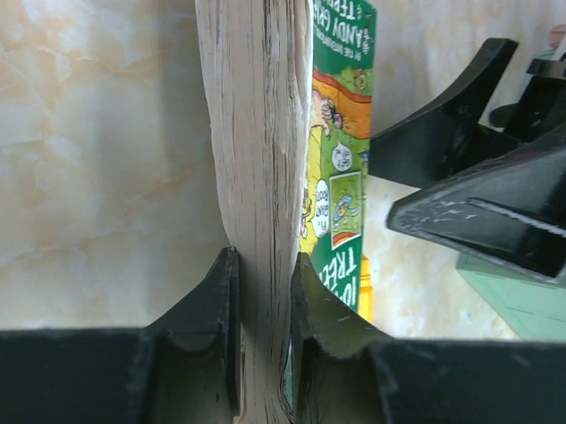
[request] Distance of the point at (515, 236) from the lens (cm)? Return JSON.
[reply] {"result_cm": 18.6}
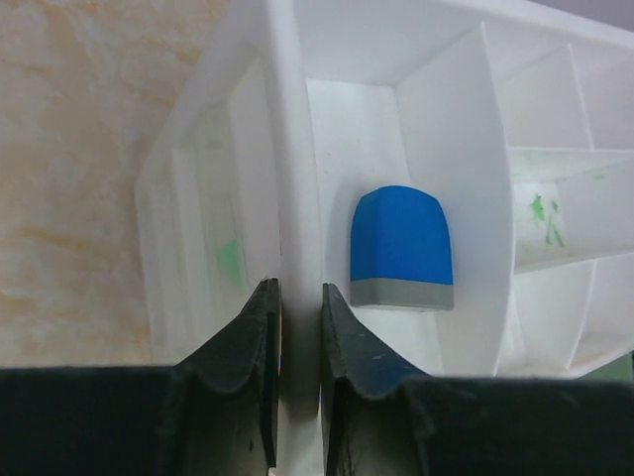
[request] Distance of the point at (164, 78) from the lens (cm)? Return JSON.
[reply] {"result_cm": 37.2}
